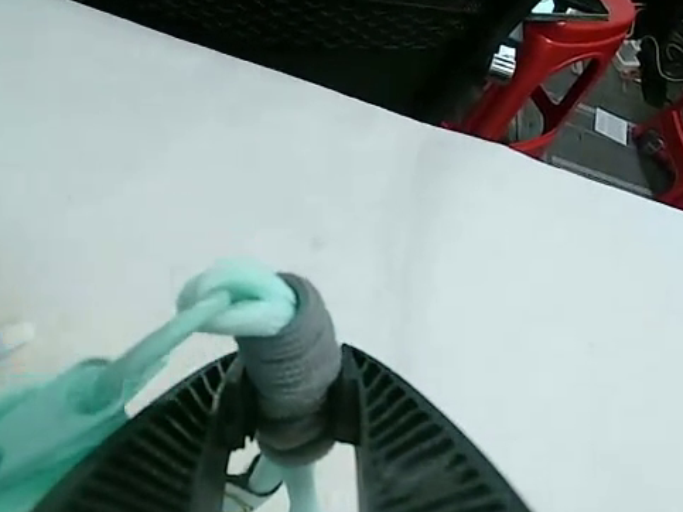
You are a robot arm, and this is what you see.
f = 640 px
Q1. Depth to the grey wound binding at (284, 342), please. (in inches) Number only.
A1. 5

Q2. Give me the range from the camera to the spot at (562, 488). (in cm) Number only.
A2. 35

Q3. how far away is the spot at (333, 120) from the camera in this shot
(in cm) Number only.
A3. 43

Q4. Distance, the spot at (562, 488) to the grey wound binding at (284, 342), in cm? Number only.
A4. 29

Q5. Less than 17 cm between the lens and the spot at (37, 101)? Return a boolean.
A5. False

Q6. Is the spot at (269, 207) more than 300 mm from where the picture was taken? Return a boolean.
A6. True

